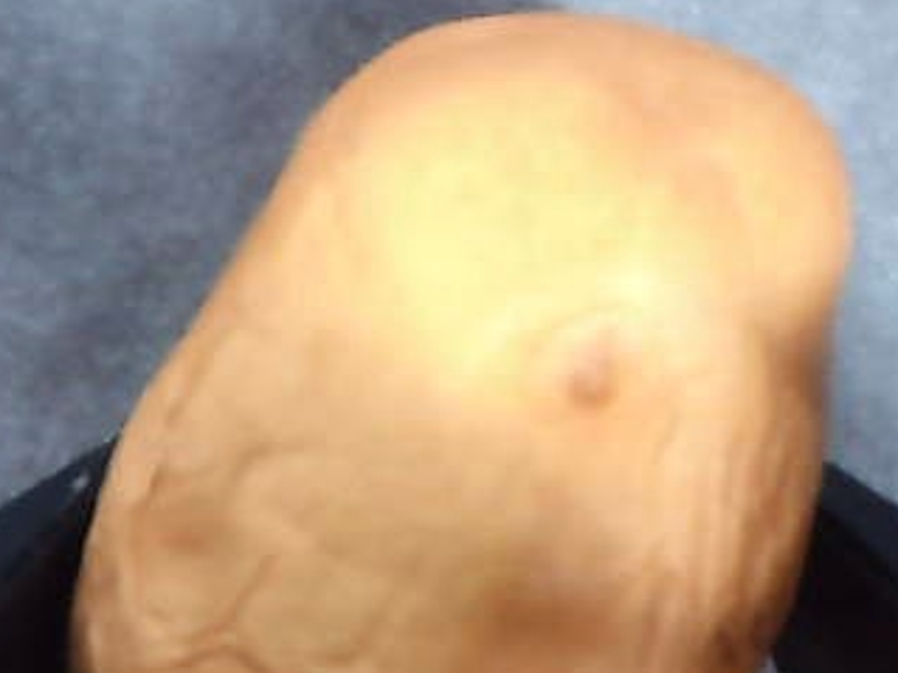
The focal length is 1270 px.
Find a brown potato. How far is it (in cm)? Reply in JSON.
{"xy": [471, 471], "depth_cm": 8.9}
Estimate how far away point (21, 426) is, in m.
0.15
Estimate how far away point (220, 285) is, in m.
0.11
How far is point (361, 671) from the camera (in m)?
0.09
